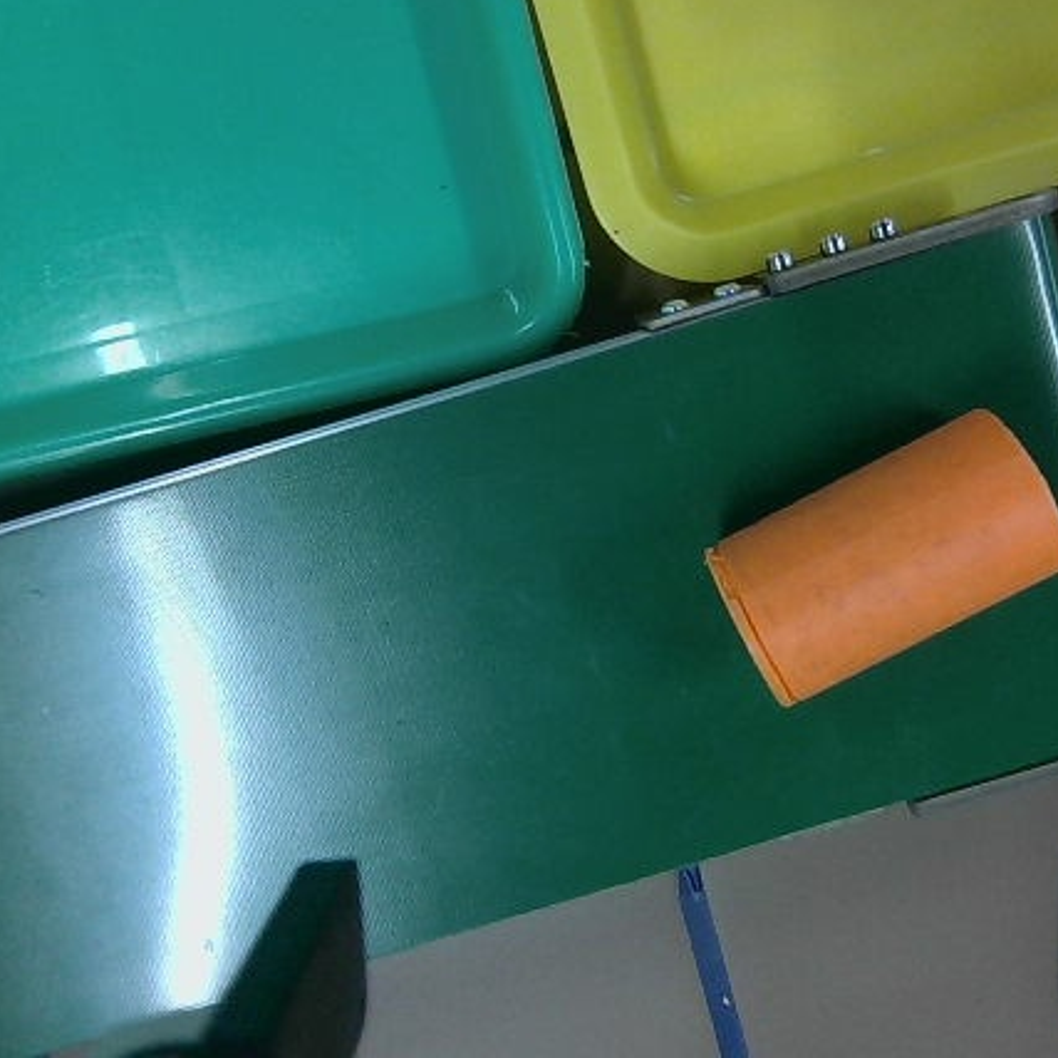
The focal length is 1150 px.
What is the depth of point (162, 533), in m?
0.31
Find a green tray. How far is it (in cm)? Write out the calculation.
Location: (424, 642)
Edge pixels: (369, 416), (515, 913)
Span in the image = √((515 − 369)² + (913 − 416)²) = 518 px
Real span ≈ 14.8 cm
Distance = focal length × real span ÷ span in the image = 1150 × 14.8 ÷ 518 = 32.9 cm
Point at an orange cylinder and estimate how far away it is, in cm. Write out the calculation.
Location: (947, 526)
Edge pixels: (738, 631), (1042, 479)
Span in the image = √((1042 − 738)² + (631 − 479)²) = 340 px
Real span ≈ 8.5 cm
Distance = focal length × real span ÷ span in the image = 1150 × 8.5 ÷ 340 = 28.8 cm
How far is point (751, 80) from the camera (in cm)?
35.7
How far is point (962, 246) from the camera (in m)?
0.30
